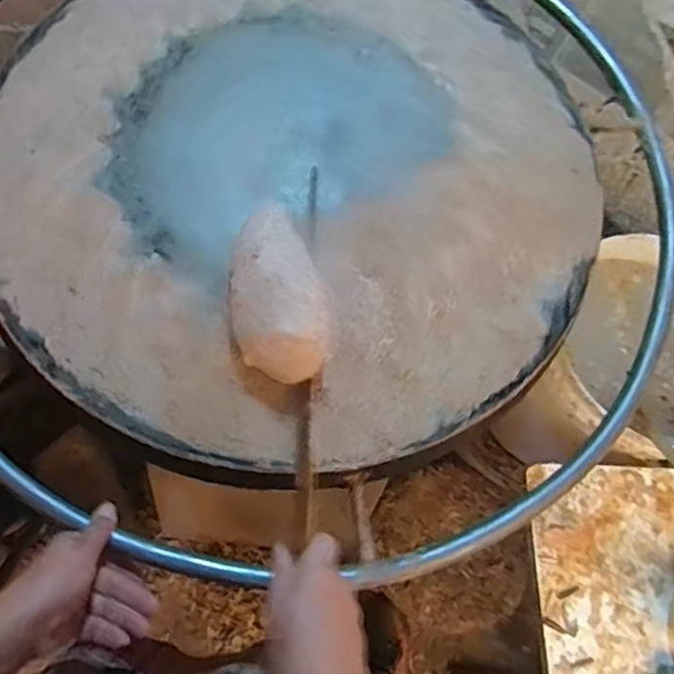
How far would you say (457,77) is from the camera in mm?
681

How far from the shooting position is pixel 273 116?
0.64 meters

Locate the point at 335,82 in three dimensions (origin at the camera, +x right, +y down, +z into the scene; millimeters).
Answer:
(-3, -281, 668)

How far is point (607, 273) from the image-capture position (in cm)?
90.0

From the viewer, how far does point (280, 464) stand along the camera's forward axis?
0.52 m

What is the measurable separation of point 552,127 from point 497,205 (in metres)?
0.12

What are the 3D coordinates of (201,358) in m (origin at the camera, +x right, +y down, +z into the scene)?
(-0.123, 0.019, 0.544)

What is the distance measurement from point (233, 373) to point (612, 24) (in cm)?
76.3

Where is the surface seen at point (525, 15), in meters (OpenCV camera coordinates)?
(0.284, -0.493, 0.952)

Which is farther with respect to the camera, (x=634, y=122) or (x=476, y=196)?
(x=634, y=122)

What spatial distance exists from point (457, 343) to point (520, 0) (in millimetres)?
657

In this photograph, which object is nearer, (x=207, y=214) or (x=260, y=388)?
(x=260, y=388)

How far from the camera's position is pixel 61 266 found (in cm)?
55.6

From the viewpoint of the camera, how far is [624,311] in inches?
34.39

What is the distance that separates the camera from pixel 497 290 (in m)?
0.60

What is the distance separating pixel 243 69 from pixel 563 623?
0.68 metres

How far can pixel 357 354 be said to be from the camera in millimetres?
563

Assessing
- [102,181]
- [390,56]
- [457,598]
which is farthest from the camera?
[457,598]

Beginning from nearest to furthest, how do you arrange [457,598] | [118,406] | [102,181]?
[118,406] → [102,181] → [457,598]

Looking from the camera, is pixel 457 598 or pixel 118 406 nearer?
pixel 118 406

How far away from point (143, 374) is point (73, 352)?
0.07 metres

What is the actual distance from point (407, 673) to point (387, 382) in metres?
0.94

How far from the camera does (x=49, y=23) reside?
650mm
